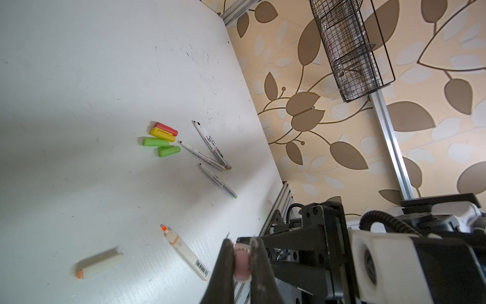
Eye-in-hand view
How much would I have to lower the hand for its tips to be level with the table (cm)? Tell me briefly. The drop is 19.5 cm.
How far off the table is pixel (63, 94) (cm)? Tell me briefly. It's 0.0 cm up.
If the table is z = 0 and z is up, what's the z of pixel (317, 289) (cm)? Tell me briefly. It's 20.9 cm up.
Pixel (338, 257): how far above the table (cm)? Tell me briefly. It's 22.8 cm up.
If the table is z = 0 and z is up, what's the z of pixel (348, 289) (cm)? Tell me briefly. It's 22.8 cm up.
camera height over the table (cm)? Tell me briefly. It's 25.6 cm up.
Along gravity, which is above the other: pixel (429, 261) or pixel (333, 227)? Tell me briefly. Pixel (429, 261) is higher.
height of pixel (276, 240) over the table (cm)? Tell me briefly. It's 18.3 cm up.
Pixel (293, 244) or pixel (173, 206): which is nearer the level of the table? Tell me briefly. Pixel (173, 206) is lower.
